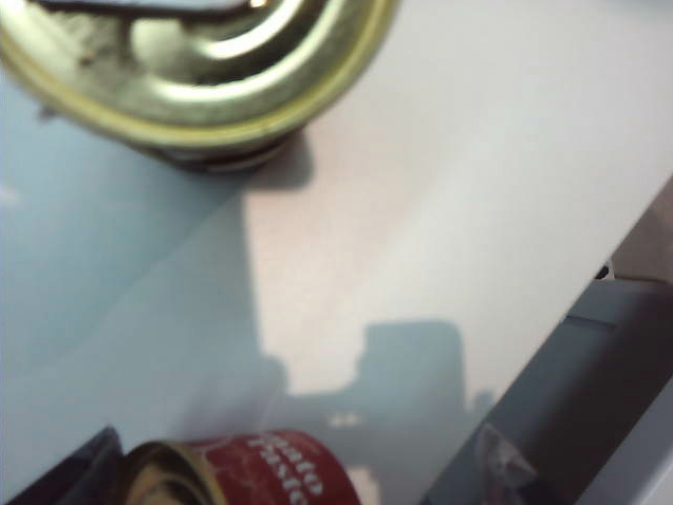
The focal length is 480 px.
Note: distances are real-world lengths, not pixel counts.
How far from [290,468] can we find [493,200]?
0.094 metres

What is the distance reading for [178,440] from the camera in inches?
5.22

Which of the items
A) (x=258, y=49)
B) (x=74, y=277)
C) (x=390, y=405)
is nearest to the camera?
(x=258, y=49)

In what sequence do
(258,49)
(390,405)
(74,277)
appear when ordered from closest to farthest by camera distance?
1. (258,49)
2. (74,277)
3. (390,405)

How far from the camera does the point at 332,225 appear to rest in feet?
0.444

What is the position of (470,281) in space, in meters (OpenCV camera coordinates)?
(0.041, 0.009, 0.145)

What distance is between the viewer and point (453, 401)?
0.148 m

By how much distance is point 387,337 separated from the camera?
142 mm

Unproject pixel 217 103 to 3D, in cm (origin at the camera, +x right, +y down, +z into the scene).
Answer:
(-1.5, -1.8, 6.0)

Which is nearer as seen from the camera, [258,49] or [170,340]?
[258,49]

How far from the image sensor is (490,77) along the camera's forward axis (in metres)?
0.141

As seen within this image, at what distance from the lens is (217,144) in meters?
0.060

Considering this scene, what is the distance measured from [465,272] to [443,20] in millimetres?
73

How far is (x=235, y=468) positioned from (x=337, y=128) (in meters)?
0.088

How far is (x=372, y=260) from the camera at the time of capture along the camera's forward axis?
13.9 cm

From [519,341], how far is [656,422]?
93 mm

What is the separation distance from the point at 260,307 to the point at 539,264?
0.285 ft

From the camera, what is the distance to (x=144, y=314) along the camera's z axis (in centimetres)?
12.8

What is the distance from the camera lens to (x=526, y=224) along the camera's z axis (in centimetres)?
14.7

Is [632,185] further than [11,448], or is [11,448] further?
[632,185]

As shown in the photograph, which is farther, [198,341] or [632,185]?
[632,185]

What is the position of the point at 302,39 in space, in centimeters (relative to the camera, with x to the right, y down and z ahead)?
(-0.4, -2.7, 6.2)

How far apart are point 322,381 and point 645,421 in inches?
5.85
